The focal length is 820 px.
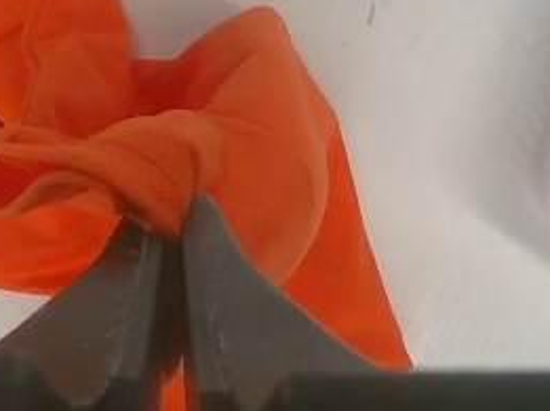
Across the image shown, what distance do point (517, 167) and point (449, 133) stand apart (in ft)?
0.149

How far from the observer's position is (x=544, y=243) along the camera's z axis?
515 millimetres

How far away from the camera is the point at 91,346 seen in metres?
0.082

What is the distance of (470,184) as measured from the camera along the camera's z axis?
19.91 inches

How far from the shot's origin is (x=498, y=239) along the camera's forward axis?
510 mm

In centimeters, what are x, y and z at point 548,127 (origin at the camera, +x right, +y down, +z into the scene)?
(16.2, -4.8, 51.1)

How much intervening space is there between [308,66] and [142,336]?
409mm

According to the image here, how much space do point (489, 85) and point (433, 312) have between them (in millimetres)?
139

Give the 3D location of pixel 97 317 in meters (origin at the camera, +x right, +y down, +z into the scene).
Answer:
(-0.020, 0.012, 0.090)

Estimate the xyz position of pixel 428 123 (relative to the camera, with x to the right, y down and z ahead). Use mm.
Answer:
(90, -49, 499)

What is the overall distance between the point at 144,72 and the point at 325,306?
0.539 ft

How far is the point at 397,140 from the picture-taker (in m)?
0.497

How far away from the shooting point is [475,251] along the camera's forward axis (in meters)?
0.509

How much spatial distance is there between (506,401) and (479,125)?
48.6cm

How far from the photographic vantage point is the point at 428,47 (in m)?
0.497

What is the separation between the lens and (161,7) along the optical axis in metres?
0.469

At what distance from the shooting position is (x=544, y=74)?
20.04 inches
